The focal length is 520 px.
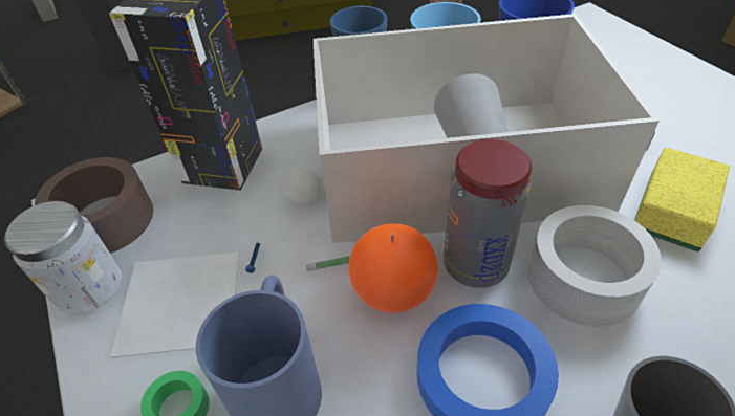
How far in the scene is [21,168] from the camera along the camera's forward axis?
1.666 metres

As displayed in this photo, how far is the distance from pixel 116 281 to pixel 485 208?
35.4cm

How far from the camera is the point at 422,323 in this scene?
46.8 cm

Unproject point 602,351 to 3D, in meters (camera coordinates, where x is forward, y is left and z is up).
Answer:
(0.441, -0.200, -0.122)

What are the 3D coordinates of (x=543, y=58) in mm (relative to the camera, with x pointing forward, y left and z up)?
(629, -212, 180)

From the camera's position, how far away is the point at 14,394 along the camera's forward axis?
3.725 ft

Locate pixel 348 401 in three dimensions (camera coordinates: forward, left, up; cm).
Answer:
(42.1, 1.5, -15.8)

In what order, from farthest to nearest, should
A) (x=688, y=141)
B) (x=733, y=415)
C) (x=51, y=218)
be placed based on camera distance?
1. (x=688, y=141)
2. (x=51, y=218)
3. (x=733, y=415)

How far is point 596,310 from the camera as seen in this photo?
439mm

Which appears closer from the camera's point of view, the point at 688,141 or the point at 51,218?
the point at 51,218

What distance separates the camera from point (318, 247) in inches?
21.02

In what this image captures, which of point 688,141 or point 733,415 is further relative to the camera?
point 688,141

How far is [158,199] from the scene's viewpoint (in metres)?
0.594

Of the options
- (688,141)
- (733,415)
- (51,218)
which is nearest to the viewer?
(733,415)

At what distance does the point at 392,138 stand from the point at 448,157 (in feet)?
0.610

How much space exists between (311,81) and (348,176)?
1.533 metres

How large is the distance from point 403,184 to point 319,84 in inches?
5.38

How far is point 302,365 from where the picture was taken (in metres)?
0.354

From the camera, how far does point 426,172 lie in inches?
18.80

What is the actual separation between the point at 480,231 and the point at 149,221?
1.180ft

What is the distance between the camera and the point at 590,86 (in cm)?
56.9

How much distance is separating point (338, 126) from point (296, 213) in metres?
0.152
